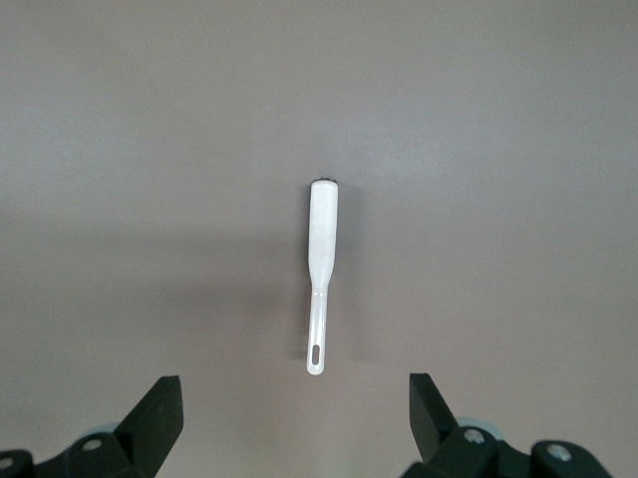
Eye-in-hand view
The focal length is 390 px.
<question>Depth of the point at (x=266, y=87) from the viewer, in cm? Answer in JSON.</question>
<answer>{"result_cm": 57.8}</answer>
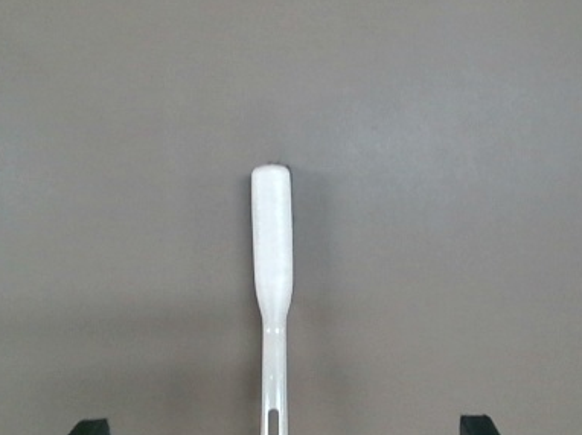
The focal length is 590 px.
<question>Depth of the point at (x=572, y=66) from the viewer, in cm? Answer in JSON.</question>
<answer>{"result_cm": 61.1}</answer>
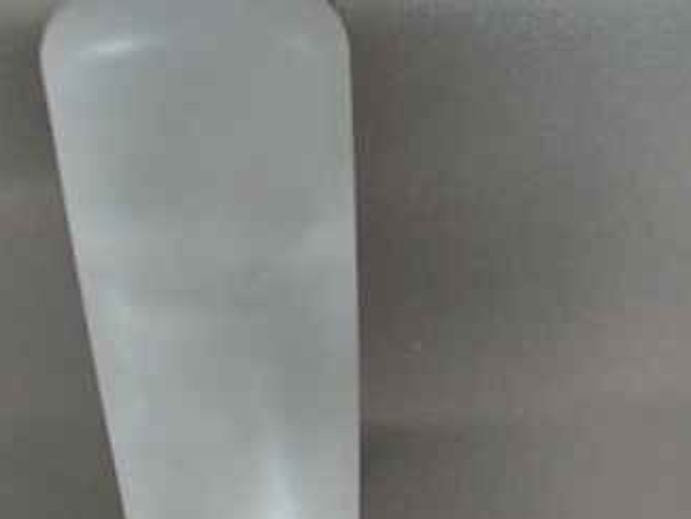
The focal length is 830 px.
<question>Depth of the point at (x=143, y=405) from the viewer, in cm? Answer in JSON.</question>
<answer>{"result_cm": 13.2}</answer>
